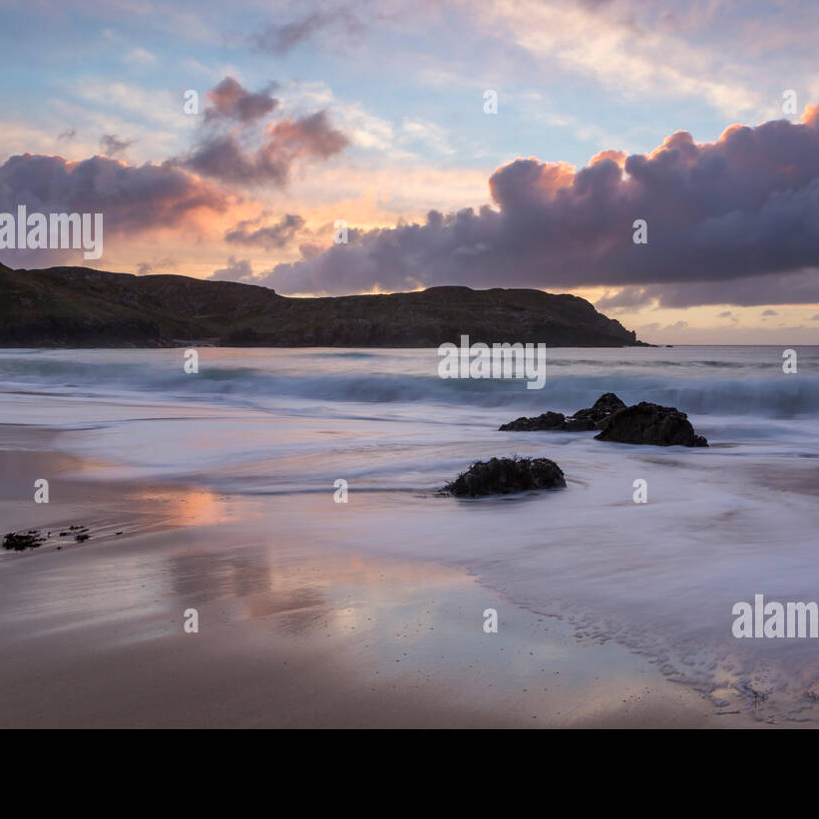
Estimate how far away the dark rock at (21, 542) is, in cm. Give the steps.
Edges: (1, 542), (45, 539)
Real size ~ 31.6 cm
Apparent size = sqrt((45 - 1)**2 + (542 - 539)**2) = 44 px
Focal length ~ 730 px
Depth = focal length * real size / apparent size = 730 * 31.6 / 44 = 524.3 cm
